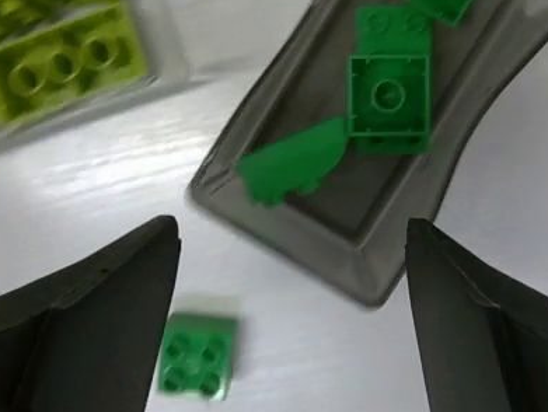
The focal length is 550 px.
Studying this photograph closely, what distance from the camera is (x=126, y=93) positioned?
0.828 ft

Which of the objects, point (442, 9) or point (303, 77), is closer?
point (442, 9)

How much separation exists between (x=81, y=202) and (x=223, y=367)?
0.328ft

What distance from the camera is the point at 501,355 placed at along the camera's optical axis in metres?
0.074

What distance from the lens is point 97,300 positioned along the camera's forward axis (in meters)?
0.099

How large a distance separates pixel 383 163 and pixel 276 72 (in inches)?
2.50

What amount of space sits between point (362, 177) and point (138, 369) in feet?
0.505

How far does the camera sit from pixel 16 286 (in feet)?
0.895

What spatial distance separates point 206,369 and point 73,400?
16.7 cm

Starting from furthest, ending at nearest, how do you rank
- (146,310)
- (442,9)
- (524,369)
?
(442,9), (146,310), (524,369)

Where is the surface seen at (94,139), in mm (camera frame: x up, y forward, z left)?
(31, 257, 82)

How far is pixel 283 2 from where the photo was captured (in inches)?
9.44

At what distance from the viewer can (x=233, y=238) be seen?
0.856ft

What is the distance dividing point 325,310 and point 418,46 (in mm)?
128

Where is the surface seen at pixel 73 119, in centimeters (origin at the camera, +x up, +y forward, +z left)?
(4.0, 25.6, 9.2)

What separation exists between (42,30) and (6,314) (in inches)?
6.86

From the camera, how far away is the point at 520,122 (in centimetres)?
24.1

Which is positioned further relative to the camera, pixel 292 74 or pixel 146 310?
pixel 292 74

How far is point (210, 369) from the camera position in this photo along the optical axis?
0.830ft

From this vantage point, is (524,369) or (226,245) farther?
(226,245)

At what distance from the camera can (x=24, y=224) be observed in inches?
10.51

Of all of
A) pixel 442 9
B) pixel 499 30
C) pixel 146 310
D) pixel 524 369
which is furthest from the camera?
pixel 499 30

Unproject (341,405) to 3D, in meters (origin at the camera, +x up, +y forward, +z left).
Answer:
(-0.096, 0.272, -0.033)
